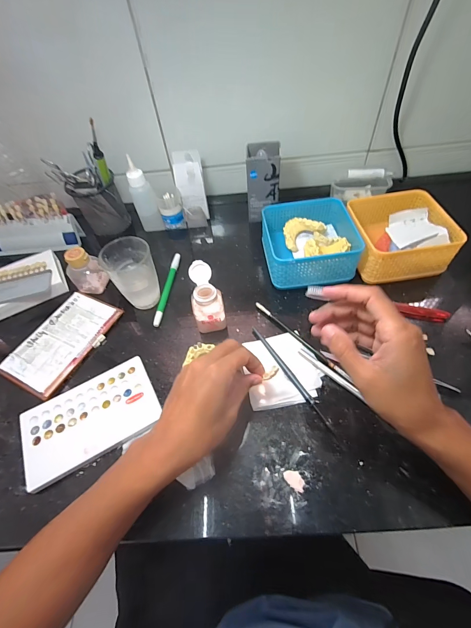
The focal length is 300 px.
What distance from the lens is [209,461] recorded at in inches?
12.73

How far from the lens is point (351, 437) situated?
12.90 inches

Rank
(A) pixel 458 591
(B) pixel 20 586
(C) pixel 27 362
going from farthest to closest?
(A) pixel 458 591
(C) pixel 27 362
(B) pixel 20 586

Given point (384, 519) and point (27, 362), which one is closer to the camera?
point (384, 519)

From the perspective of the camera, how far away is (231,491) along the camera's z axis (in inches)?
12.13

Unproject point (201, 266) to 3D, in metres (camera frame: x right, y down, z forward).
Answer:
(-0.045, -0.063, 0.399)

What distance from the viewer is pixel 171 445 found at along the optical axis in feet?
0.87

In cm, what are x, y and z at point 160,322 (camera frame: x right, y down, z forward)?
(-11.0, 1.2, 43.7)

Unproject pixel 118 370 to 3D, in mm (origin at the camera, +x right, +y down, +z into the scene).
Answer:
(-153, 74, 388)

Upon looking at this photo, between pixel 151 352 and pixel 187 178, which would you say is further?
pixel 187 178

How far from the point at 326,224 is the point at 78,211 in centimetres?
45.8

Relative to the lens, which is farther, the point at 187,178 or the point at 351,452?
the point at 187,178

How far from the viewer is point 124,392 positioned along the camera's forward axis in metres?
0.37

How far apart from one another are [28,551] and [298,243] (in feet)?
1.63

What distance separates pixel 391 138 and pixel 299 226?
0.893 feet

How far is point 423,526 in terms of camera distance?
0.913 ft

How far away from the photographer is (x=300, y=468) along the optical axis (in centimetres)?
31.4

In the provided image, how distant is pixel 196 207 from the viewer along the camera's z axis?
564 mm

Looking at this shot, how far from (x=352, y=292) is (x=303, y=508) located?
216mm

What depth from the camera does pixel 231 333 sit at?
16.52 inches

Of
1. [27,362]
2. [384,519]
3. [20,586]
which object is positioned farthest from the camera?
[27,362]

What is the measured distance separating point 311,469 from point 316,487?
16 millimetres

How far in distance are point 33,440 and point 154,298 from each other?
0.747 feet
